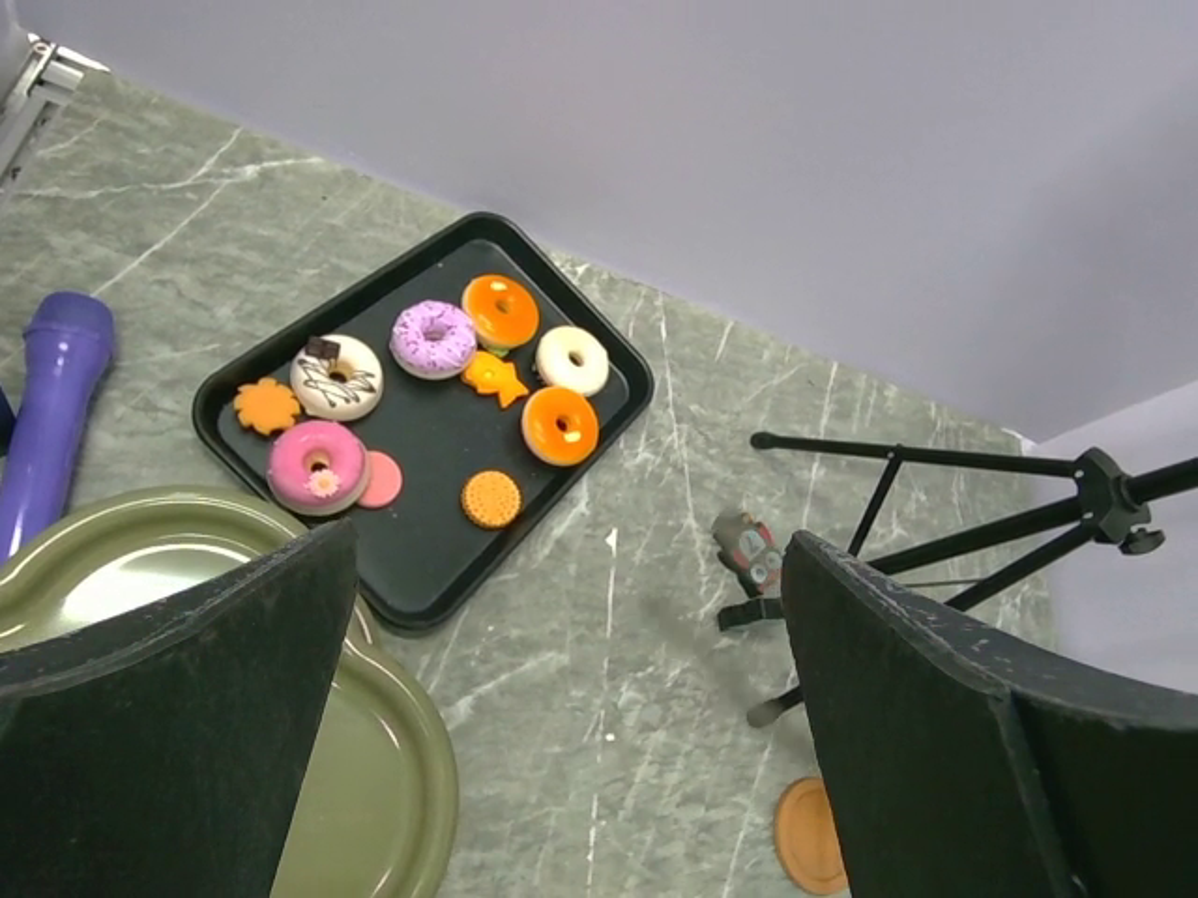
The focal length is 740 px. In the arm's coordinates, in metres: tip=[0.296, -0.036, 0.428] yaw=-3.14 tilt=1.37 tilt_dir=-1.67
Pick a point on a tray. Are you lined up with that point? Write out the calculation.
Tray: at (422, 556)
Going straight down, the gripper lands at: (395, 661)
Offset right in the picture ≈ 0.066 m
Offset up in the picture ≈ 0.129 m
Picture right, in the arm's axes = (cos(yaw), sin(yaw)) = (cos(-3.14), sin(-3.14)) = (-1.000, -0.002)
Picture up, in the arm's axes = (-sin(yaw), cos(yaw)) = (0.002, -1.000)
Move = offset right · picture right + offset up · picture up = 0.066 · (-1.000, -0.002) + 0.129 · (0.002, -1.000) = (-0.066, -0.129) m
Target = tip + move = (0.296, -0.036) + (-0.066, -0.129) = (0.230, -0.165) m
Distance to move = √((-0.066)² + (-0.129)²) = 0.145 m
Lined up (within 0.02 m)? 0.145 ≥ 0.02, so no
